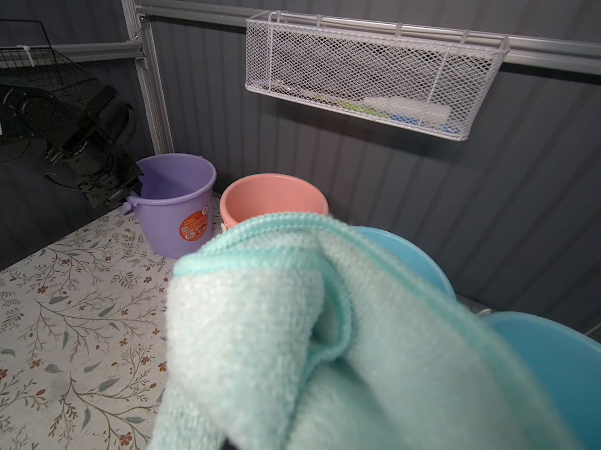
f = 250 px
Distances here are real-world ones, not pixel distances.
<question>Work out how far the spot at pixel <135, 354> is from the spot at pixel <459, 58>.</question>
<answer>27.2 inches</answer>
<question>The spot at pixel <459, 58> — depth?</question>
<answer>15.1 inches</answer>
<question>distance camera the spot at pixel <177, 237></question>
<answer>21.7 inches</answer>
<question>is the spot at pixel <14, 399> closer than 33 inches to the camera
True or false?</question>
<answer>True</answer>
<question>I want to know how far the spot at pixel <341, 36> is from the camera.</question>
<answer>17.0 inches</answer>
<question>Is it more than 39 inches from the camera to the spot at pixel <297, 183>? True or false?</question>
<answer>False</answer>
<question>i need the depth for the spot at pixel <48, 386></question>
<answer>14.8 inches</answer>
